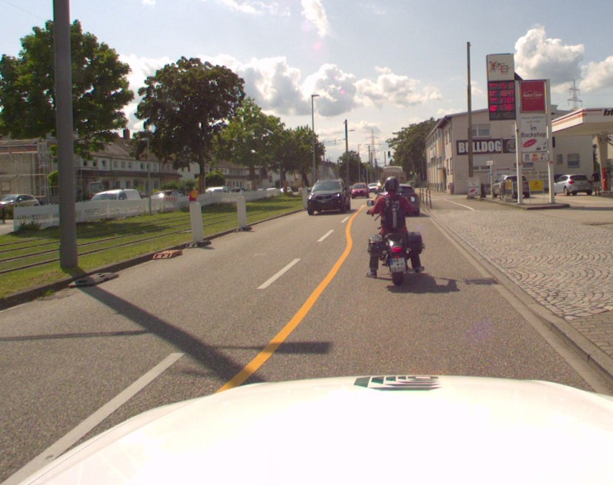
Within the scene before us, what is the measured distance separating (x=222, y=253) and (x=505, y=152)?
40.2 meters

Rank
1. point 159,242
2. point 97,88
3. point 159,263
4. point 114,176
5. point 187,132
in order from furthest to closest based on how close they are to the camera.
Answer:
point 114,176
point 187,132
point 97,88
point 159,242
point 159,263

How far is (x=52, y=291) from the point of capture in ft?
30.6

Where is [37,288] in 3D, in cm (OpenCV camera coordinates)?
(-415, 65, 911)

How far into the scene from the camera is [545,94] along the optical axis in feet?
75.2

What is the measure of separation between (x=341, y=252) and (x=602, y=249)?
17.5 feet

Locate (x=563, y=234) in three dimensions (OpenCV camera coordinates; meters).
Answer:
(6.29, -0.15, 11.82)

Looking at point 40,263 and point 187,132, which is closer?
point 40,263

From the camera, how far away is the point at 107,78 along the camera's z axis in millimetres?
25848

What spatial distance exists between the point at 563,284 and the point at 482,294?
122cm

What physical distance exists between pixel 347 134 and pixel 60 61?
60030 mm

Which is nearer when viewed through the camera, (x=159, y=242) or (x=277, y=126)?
(x=159, y=242)

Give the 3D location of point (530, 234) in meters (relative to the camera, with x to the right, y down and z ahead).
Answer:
(5.71, -0.17, 12.45)

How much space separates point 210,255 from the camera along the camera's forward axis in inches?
490

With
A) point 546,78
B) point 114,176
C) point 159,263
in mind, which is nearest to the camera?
point 159,263

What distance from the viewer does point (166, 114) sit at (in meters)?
40.2

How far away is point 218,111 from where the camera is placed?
135 feet

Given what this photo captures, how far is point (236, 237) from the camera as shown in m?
16.4

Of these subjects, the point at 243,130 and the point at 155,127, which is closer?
the point at 155,127

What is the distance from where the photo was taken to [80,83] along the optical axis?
958 inches

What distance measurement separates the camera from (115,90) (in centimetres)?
2717

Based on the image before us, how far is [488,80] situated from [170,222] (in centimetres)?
1683

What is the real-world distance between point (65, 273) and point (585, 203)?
22254mm
